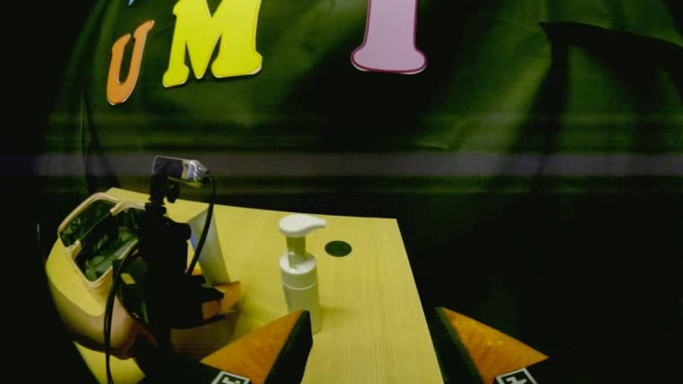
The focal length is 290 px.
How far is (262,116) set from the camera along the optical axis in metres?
0.705

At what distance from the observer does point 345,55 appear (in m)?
0.611

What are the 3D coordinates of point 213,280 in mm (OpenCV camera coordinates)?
(-195, 146, 394)

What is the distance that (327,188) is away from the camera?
2.575ft

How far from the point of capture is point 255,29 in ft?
1.961

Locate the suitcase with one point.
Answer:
[87, 254]

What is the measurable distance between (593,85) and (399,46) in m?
0.559

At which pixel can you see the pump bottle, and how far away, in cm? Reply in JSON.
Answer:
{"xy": [300, 277], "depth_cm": 34.5}

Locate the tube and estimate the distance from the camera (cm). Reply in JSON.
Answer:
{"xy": [212, 254], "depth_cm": 37.9}

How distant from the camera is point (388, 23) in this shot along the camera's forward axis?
57.2cm

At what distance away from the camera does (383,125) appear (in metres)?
0.696

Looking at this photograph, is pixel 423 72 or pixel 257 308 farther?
pixel 423 72

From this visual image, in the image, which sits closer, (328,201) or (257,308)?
(257,308)

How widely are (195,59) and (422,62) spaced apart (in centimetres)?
58.6

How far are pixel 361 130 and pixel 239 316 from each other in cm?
53.6

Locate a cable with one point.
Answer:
(109,308)

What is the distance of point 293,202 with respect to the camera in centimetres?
81.3

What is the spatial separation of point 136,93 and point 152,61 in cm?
12.8

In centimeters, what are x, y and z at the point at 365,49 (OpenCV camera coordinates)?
(4.8, -37.2, 60.3)

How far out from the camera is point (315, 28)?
58.4cm
